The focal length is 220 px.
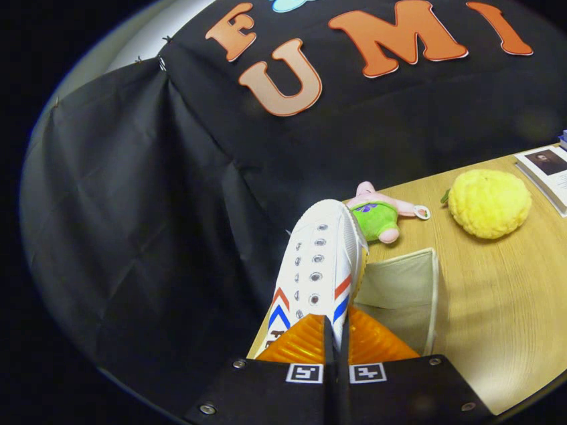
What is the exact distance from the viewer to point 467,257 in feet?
0.951

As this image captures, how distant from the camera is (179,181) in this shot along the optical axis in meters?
0.795

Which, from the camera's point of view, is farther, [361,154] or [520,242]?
[361,154]

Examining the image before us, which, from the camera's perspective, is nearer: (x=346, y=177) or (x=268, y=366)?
(x=268, y=366)

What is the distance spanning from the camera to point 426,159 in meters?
0.585

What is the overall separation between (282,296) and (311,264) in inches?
1.44

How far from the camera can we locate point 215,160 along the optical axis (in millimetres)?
910

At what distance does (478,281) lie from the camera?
0.240 meters

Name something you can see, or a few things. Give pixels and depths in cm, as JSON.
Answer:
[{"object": "white sneaker", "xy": [317, 267], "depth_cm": 15.1}, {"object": "fuzzy yellow plush ball", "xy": [490, 203], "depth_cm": 24.2}, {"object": "green shirt", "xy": [381, 213], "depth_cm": 43.6}, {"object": "open beige fabric storage box", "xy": [419, 280], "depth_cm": 23.5}]

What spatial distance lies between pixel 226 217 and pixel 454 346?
93.1 centimetres

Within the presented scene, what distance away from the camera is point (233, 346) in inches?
30.55

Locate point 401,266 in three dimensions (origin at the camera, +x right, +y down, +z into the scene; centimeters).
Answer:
(14.0, 7.6, 23.1)

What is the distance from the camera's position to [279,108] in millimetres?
716

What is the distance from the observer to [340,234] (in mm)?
164

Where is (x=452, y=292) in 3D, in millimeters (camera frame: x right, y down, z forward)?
(272, 157, 262)

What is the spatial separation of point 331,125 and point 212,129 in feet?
1.754

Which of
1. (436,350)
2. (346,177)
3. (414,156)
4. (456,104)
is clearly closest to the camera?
(436,350)

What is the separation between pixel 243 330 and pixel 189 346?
0.927ft
